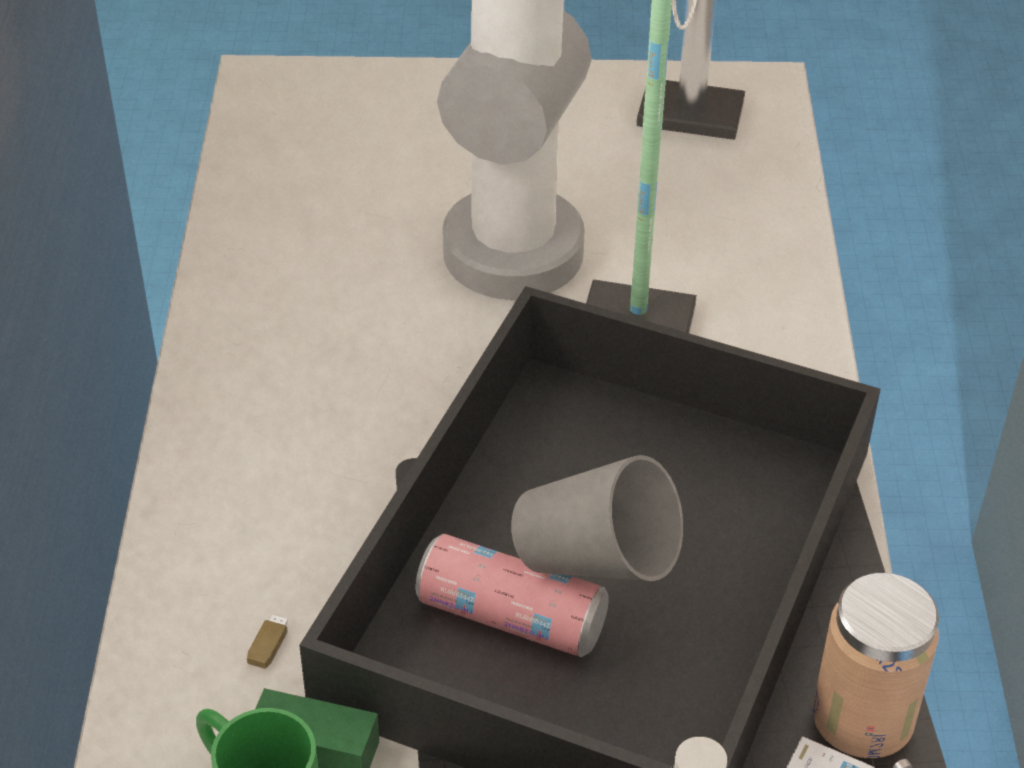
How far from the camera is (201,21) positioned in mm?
3269

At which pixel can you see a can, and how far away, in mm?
[511, 595], 1343 mm

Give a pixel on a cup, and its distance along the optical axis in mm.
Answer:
[583, 523], 1278 mm

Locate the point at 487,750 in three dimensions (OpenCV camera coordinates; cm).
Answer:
(-1.7, 24.9, 127.3)

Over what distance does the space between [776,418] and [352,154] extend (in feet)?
1.698

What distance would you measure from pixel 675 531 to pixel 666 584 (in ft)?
0.326

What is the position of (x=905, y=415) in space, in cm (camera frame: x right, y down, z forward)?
(54.6, 4.4, 260.2)

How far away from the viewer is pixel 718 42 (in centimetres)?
323.6

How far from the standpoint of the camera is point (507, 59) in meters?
1.490

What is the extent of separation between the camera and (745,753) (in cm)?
129.1

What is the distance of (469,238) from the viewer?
1646 millimetres

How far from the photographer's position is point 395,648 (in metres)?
1.368

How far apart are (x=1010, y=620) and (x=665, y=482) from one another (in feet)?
3.490

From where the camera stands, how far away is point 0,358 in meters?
1.544

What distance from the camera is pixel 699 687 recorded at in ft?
4.414

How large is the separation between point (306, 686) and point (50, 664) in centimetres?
50.1

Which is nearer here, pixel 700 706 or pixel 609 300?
pixel 700 706

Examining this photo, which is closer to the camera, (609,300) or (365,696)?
(365,696)

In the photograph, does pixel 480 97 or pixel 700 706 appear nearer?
pixel 700 706
